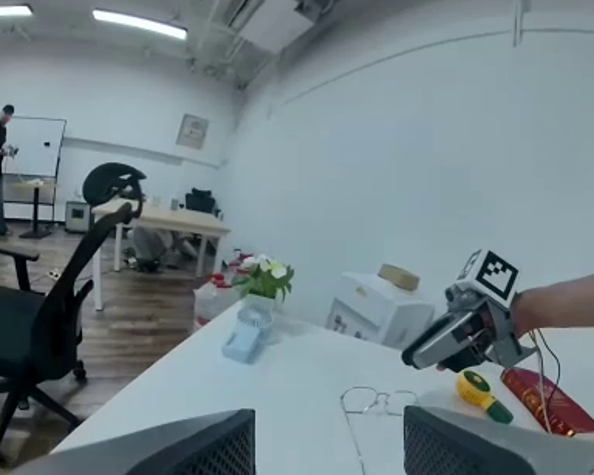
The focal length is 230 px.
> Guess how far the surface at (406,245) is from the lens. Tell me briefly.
Looks like 99.9 centimetres.
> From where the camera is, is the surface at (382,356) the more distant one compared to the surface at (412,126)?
No.
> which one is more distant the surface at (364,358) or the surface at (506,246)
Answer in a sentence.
The surface at (506,246) is further away.
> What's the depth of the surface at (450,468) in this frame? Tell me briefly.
Close to 3.9 centimetres.
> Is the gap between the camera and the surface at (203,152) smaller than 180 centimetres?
No.
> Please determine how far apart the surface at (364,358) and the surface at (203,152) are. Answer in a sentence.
They're about 453.4 centimetres apart.
